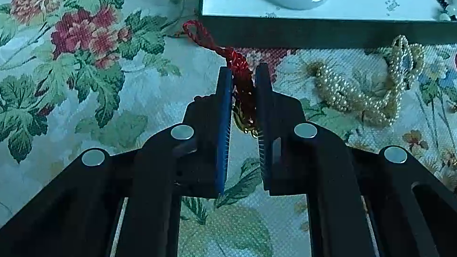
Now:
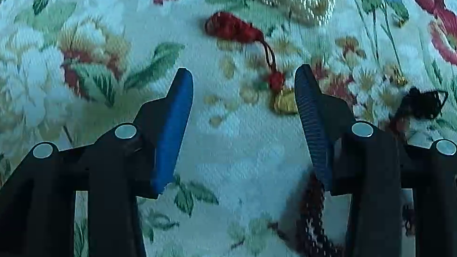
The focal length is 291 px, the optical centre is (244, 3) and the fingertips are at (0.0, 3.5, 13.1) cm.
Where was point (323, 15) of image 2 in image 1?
[394, 117]
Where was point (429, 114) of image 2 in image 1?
out of view
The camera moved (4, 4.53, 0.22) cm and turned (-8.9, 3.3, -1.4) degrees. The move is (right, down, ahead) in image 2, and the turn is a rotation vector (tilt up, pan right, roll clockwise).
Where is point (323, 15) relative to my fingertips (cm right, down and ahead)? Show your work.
Match in image 1: (394, 117)
Lens distortion: too large to triangulate
Estimated depth ≈ 18.5 cm
Right of the camera ≈ 5.2 cm
Down from the camera ≈ 0.8 cm
From the fingertips = (right, down, depth) − fingertips = (5.2, 0.8, 18.5) − (0.0, 3.5, 13.1) = (5.2, -2.7, 5.4) cm
Between the fingers? no
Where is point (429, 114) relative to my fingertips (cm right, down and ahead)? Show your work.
Match in image 1: out of view, so can't triangulate
Estimated depth ≈ 15.2 cm
Right of the camera ≈ 12.2 cm
Down from the camera ≈ 7.3 cm
From the fingertips = (right, down, depth) − fingertips = (12.2, 7.3, 15.2) − (0.0, 3.5, 13.1) = (12.2, 3.8, 2.1) cm
Between the fingers? no
